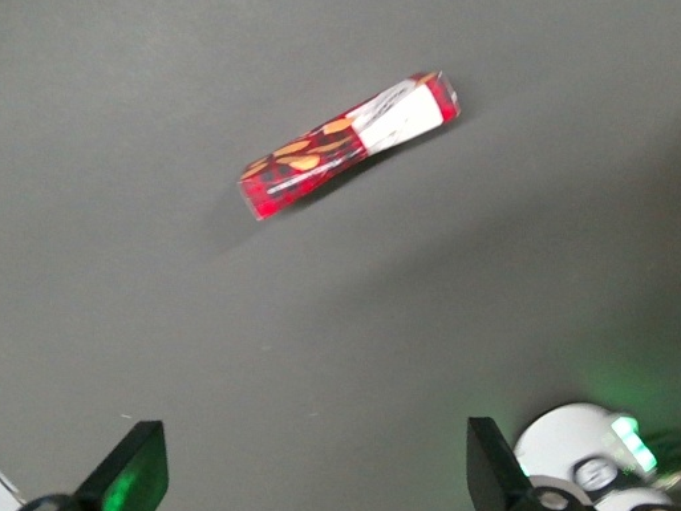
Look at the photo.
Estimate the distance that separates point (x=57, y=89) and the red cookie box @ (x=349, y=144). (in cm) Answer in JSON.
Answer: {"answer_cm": 31.7}
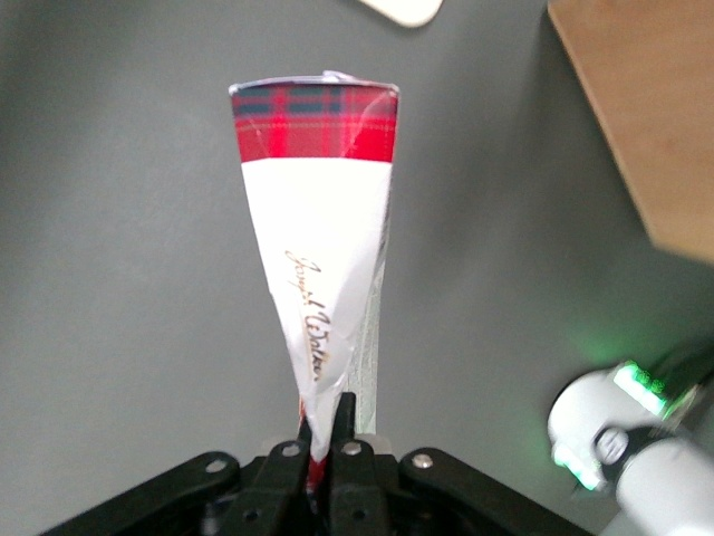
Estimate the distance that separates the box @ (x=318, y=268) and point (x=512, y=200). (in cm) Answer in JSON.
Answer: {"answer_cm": 51.2}
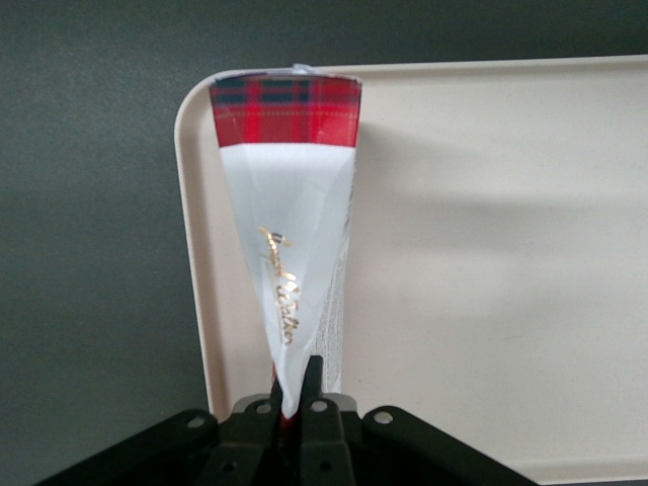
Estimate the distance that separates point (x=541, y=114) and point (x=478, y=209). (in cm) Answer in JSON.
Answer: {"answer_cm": 6.2}
